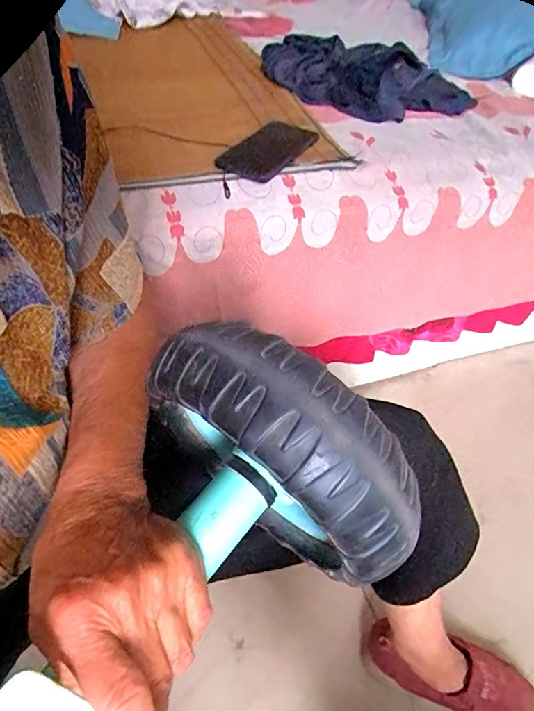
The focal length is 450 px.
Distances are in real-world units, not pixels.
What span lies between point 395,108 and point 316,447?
74.9 cm

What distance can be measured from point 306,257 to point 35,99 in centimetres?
44.7

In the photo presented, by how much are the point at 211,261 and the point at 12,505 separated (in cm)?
38.3

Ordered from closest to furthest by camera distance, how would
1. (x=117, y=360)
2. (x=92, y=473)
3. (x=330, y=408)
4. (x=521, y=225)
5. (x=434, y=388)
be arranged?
1. (x=330, y=408)
2. (x=92, y=473)
3. (x=117, y=360)
4. (x=521, y=225)
5. (x=434, y=388)

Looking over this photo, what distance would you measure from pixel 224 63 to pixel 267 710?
108.7 cm

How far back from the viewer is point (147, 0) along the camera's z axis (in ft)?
3.257

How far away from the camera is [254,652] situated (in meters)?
0.611

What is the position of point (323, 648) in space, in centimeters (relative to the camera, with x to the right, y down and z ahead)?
(7.9, 40.9, 62.5)

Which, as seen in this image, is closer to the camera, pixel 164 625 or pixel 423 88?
pixel 164 625

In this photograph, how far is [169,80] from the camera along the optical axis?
106.7 cm

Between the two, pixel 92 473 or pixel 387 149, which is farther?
pixel 387 149

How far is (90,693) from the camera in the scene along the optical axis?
0.183 m

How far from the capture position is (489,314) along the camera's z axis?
0.842 meters

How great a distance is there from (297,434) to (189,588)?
102 mm

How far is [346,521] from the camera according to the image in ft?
0.702

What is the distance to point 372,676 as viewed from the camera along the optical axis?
0.602 m

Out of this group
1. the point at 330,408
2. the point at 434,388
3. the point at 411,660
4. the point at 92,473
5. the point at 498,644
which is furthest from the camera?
the point at 434,388

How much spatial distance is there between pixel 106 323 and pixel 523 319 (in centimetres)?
85.9

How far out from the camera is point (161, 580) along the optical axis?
22.0 centimetres

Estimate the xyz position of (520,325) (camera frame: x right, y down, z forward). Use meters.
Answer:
(0.521, -0.062, 0.921)

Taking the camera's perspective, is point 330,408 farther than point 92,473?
No

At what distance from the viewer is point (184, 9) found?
108.0 cm

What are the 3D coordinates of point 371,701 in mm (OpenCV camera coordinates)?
(136, 450, 582)
